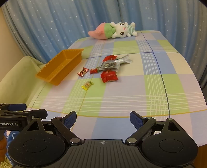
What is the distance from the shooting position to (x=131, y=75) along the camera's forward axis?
1.214 feet

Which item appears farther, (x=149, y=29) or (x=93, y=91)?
(x=149, y=29)

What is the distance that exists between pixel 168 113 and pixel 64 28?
115.1 cm

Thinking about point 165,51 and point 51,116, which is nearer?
point 51,116

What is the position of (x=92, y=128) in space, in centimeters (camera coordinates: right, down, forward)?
(-3.3, 11.5, 27.3)

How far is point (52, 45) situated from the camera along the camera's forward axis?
108.6 centimetres

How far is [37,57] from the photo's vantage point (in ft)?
3.89

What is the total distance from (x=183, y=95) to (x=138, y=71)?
0.21 m

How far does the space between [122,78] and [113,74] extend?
0.149 feet

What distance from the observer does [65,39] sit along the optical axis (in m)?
0.97

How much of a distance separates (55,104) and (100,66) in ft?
0.84

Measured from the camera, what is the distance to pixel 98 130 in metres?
0.26

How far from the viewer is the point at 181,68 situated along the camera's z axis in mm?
318

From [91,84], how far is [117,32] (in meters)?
0.46

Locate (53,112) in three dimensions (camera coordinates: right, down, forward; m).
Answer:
(-0.200, 0.095, 0.347)

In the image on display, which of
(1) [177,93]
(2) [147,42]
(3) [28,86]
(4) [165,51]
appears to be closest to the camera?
(1) [177,93]

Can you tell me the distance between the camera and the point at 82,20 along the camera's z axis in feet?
2.51

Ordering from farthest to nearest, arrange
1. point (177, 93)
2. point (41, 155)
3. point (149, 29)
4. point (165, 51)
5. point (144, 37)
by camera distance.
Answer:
point (149, 29)
point (144, 37)
point (165, 51)
point (177, 93)
point (41, 155)

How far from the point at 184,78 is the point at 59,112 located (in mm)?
517

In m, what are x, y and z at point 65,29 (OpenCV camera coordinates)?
(-0.420, -0.666, 0.866)

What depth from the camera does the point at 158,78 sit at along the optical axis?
322mm

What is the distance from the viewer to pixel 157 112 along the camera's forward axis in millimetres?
247

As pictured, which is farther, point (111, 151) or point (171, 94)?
point (171, 94)
